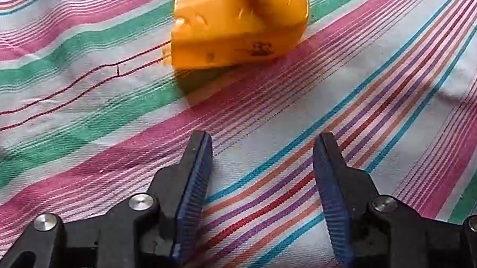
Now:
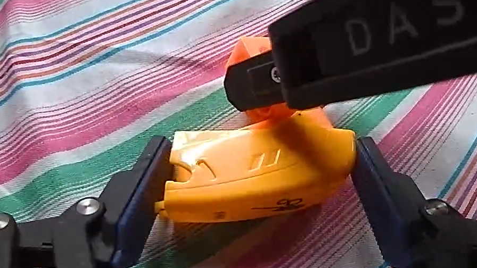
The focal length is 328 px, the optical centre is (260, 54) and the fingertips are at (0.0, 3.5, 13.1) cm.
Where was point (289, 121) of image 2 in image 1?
out of view
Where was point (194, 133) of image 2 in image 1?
out of view
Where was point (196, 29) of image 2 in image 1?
out of view
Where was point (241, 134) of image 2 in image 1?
out of view
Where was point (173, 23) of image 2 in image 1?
out of view
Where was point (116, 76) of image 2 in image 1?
out of view
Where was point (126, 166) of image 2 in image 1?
[138, 31]
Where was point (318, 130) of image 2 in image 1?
out of view
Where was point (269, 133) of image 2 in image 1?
out of view
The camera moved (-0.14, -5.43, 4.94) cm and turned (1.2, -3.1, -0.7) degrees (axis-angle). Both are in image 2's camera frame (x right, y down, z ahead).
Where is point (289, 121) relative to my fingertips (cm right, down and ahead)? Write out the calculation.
Match in image 1: out of view, so can't triangulate
Depth ≈ 11.5 cm
Right of the camera = (x - centre x) * depth / focal length = (289 - 260) * 11.5 / 328 = 1.0 cm
Down from the camera = (y - centre y) * depth / focal length = (121 - 54) * 11.5 / 328 = 2.3 cm
Offset = (right, down, depth) - fingertips = (1.0, 2.3, 11.5) - (0.0, 3.5, 13.1) = (1.0, -1.2, -1.6) cm
Would the fingertips close on that exact spot? maybe
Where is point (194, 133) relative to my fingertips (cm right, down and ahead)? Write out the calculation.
Match in image 1: out of view, so can't triangulate
Depth ≈ 11.2 cm
Right of the camera = (x - centre x) * depth / focal length = (194 - 260) * 11.2 / 328 = -2.3 cm
Down from the camera = (y - centre y) * depth / focal length = (133 - 54) * 11.2 / 328 = 2.7 cm
Offset = (right, down, depth) - fingertips = (-2.3, 2.7, 11.2) - (0.0, 3.5, 13.1) = (-2.3, -0.8, -1.9) cm
Would the fingertips close on that exact spot? maybe
